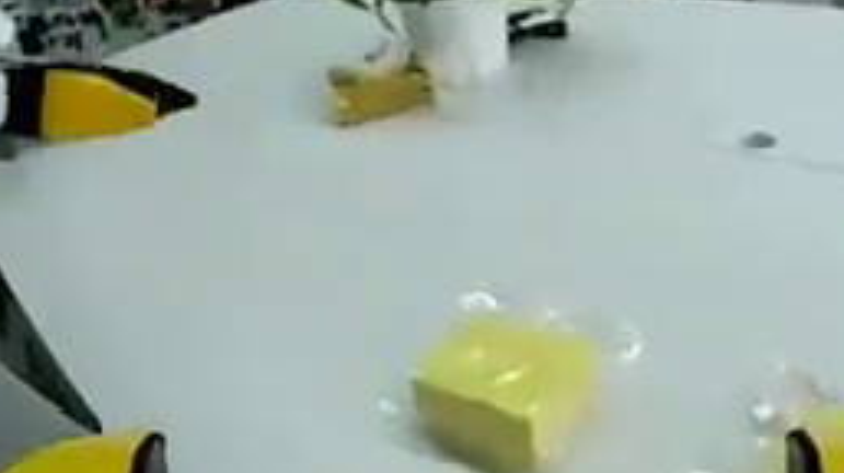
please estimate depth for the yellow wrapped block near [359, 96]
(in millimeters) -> 879 mm
